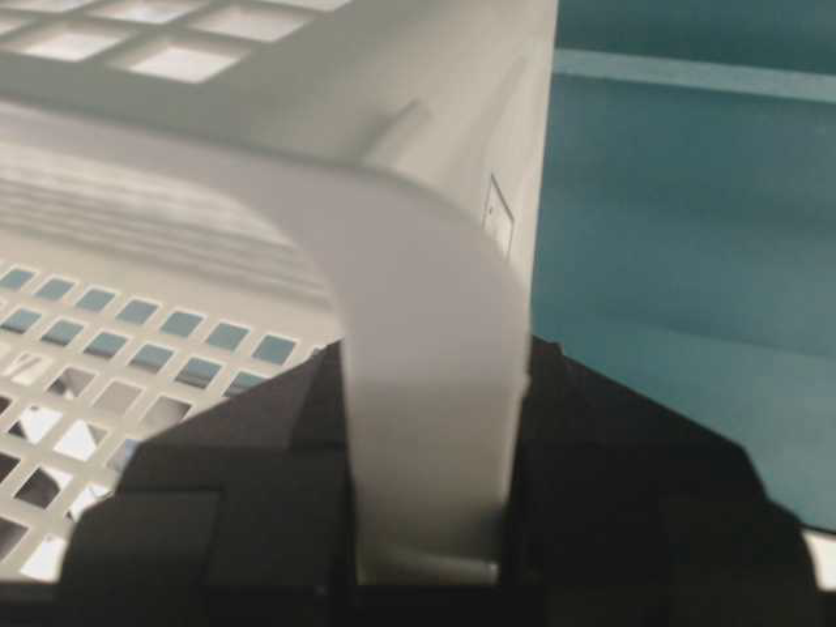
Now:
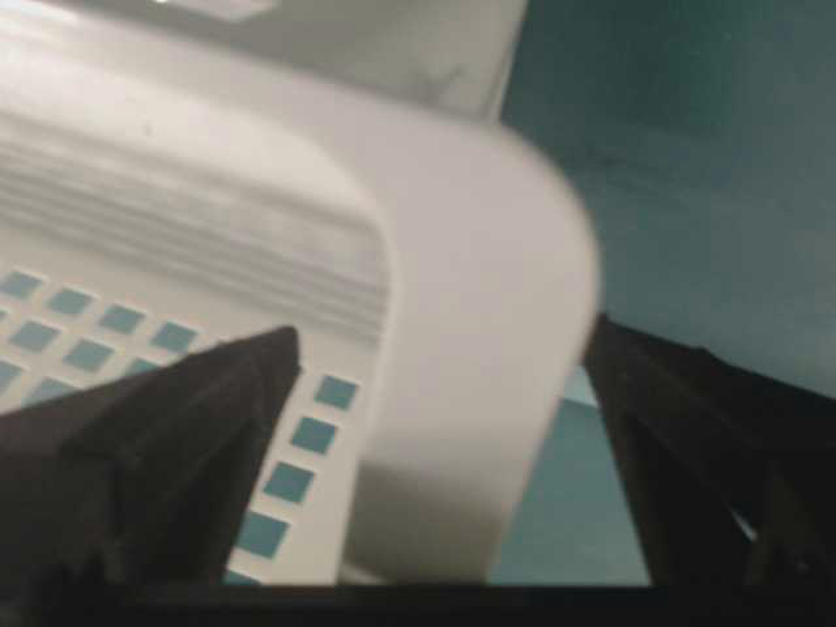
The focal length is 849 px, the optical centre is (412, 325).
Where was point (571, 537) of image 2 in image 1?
[740, 187]
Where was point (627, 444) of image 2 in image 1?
on the gripper
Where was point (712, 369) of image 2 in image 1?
on the gripper
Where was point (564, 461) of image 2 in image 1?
[733, 128]
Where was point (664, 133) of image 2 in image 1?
out of view
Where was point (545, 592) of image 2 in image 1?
on the gripper
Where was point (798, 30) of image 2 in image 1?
out of view
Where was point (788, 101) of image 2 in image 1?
out of view
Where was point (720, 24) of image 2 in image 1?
out of view
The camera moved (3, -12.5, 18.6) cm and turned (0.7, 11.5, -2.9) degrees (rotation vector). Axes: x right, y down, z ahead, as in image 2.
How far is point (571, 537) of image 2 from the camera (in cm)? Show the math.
In image 1: (740, 187)
Lens distortion: small
With the camera's turn undone = (740, 187) rotated by (-0.7, -11.5, 2.9) degrees = (561, 217)
Parallax in y = 217 − 537 = -320 px
Pixels from centre = 217 − 325 = -108 px
Depth = (focal length × move down − pixels from centre × move ahead) ÷ parallax = (849 × (-12.5) − (-108) × 18.6) ÷ (-320) = (-10612.5 − (-2008.8)) ÷ (-320) = -8603.7 ÷ (-320) = 26.9 cm
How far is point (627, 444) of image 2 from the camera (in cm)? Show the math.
In image 1: it moves with the camera, so can't triangulate
Depth ≈ 13.8 cm
